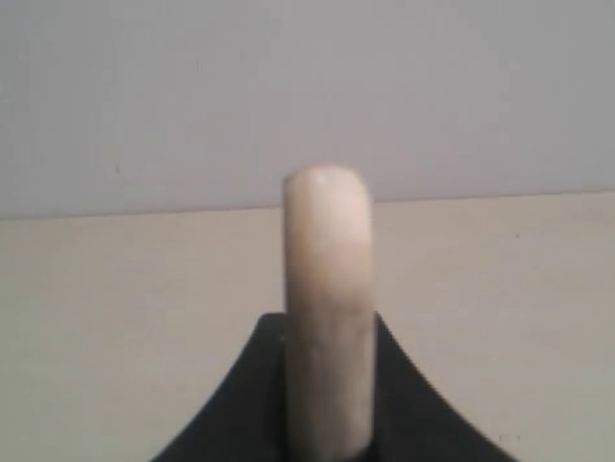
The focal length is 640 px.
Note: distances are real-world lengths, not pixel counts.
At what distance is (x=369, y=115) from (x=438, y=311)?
0.478 ft

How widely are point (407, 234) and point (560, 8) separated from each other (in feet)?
0.58

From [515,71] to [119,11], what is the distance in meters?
0.27

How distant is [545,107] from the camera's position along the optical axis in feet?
1.40

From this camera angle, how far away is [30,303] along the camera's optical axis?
1.516 ft

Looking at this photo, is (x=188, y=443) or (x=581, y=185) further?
(x=581, y=185)

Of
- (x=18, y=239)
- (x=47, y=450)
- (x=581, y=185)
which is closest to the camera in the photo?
(x=47, y=450)

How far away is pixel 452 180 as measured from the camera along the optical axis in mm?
470

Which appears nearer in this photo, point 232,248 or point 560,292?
point 560,292

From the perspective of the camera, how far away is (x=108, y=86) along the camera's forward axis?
1.535ft

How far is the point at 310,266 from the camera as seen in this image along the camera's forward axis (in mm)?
78

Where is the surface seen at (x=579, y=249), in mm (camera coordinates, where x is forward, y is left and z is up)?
(414, -173, -12)

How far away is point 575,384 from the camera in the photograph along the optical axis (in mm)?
334

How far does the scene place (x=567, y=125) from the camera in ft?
1.41

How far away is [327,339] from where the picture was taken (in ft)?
0.26

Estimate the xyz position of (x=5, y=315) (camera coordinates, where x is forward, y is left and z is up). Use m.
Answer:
(0.456, 0.209, -0.058)

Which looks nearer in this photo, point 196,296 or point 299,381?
point 299,381

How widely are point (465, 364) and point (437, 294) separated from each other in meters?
0.06

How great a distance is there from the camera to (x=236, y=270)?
454mm

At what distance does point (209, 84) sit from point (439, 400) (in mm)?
398

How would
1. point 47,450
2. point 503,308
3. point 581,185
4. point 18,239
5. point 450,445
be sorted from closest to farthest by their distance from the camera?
point 450,445
point 47,450
point 503,308
point 581,185
point 18,239

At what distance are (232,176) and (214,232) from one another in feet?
0.15

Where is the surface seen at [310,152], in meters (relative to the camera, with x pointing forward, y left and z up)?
(0.474, -0.002, 0.059)
